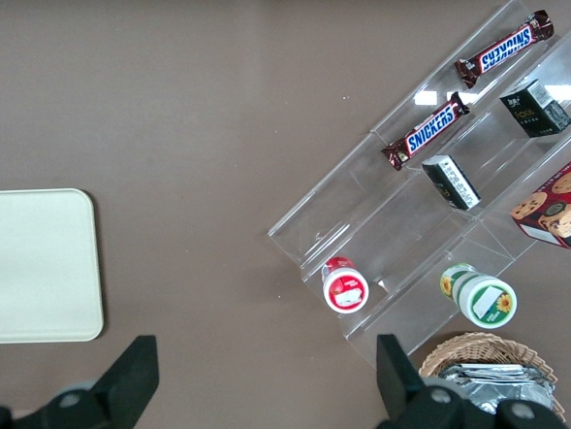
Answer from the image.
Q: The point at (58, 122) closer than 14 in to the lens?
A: nope
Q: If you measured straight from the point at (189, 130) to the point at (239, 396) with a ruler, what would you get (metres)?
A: 0.453
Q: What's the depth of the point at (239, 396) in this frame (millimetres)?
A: 667
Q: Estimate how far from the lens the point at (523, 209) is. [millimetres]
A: 447
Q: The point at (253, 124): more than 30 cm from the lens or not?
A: yep
